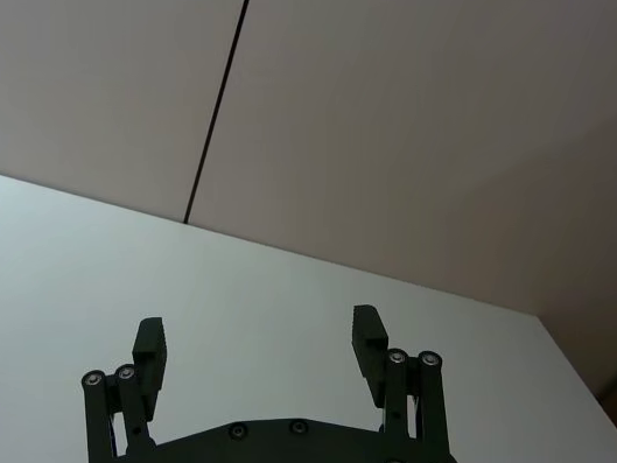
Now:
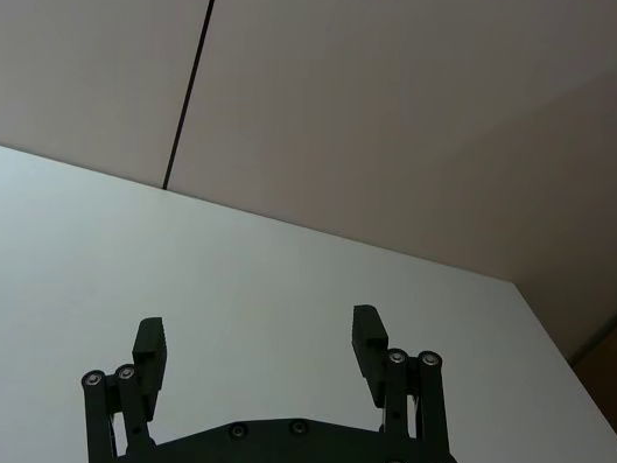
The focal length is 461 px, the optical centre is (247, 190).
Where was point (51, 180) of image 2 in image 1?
[75, 216]
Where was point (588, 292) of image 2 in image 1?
[615, 326]
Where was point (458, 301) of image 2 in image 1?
[482, 336]
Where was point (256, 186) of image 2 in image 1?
[275, 220]
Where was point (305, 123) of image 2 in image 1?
[325, 159]
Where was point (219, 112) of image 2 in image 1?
[240, 149]
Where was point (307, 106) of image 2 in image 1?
[327, 143]
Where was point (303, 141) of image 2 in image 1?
[323, 177]
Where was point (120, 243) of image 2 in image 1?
[143, 280]
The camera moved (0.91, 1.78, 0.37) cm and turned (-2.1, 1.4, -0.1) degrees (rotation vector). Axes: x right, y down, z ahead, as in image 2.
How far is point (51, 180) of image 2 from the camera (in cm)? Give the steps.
In image 1: (75, 216)
Lens distortion: small
With the camera's turn undone = (75, 216) rotated by (2.1, -1.4, 0.1) degrees = (62, 199)
Shift in y = 199 − 180 = 19 px
Pixels from centre = 199 − 190 = 9 px
Depth = (focal length × move down − pixels from centre × move ahead) ÷ shift = (461 × 1.78 − 9 × 0.37) ÷ 19 = (820.58 − 3.33) ÷ 19 = 817.25 ÷ 19 = 43.0 cm
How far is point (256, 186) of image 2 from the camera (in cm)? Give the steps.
In image 1: (275, 220)
Lens distortion: small
With the camera's turn undone = (275, 220) rotated by (2.1, -1.4, 0.1) degrees = (264, 203)
Shift in y = 203 − 186 = 17 px
Pixels from centre = 203 − 190 = 13 px
Depth = (focal length × move down − pixels from centre × move ahead) ÷ shift = (461 × 1.78 − 13 × 0.37) ÷ 17 = (820.58 − 4.81) ÷ 17 = 815.77 ÷ 17 = 48.0 cm
